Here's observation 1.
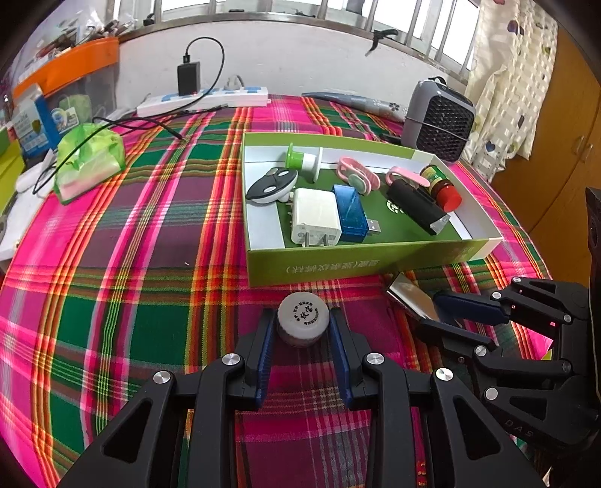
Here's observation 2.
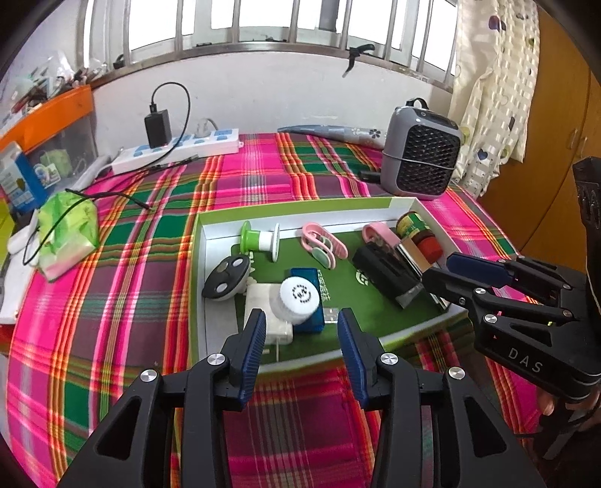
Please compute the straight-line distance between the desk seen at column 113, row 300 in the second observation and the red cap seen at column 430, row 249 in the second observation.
The direct distance between the desk seen at column 113, row 300 in the second observation and the red cap seen at column 430, row 249 in the second observation works out to 0.305 m.

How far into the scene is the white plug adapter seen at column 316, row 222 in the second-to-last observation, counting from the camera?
Measured from the camera, the white plug adapter seen at column 316, row 222 in the second-to-last observation is 0.150 m away.

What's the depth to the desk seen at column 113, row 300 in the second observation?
The distance between the lens and the desk seen at column 113, row 300 in the second observation is 0.160 m.

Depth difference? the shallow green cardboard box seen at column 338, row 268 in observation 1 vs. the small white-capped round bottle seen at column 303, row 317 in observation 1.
The range offset of the shallow green cardboard box seen at column 338, row 268 in observation 1 beyond the small white-capped round bottle seen at column 303, row 317 in observation 1 is 0.025 m.

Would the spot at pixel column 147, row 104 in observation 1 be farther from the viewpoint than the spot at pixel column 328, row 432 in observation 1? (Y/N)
Y

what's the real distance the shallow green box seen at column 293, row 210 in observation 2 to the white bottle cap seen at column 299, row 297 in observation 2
A straight line from the shallow green box seen at column 293, row 210 in observation 2 to the white bottle cap seen at column 299, row 297 in observation 2 would be 0.103 m long.

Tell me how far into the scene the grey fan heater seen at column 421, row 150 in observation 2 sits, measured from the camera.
The camera is separated from the grey fan heater seen at column 421, row 150 in observation 2 by 0.244 m.

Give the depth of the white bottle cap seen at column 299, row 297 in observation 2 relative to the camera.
Measured from the camera, the white bottle cap seen at column 299, row 297 in observation 2 is 0.141 m away.

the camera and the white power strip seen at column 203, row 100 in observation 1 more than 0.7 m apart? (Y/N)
N

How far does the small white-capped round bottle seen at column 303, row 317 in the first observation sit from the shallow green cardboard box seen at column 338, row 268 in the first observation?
As the crow flies, the shallow green cardboard box seen at column 338, row 268 in the first observation to the small white-capped round bottle seen at column 303, row 317 in the first observation is 0.040 m.

